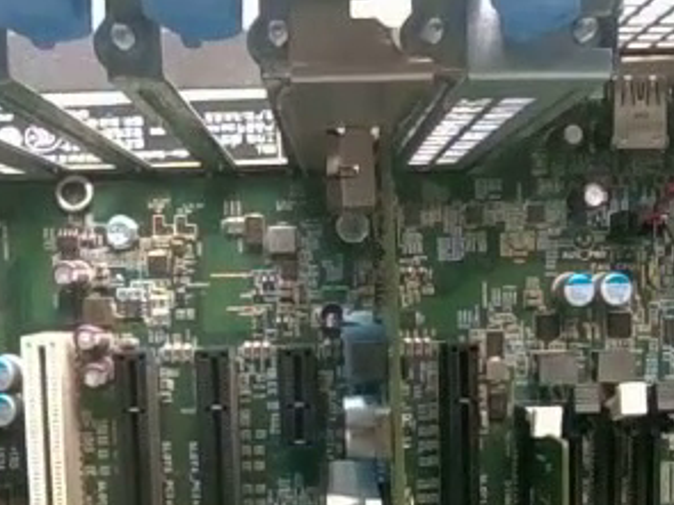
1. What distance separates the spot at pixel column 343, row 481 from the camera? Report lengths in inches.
Estimated at 7.0 inches.
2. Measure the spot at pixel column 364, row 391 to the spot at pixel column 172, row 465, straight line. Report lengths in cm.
About 7.9 centimeters, straight-line.
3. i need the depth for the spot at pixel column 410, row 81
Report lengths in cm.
Its depth is about 12.2 centimeters.
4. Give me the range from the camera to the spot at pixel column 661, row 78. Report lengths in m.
0.215 meters, roughly.
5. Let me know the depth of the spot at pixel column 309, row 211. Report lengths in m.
Around 0.230 meters.
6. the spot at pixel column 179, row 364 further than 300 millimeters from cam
No
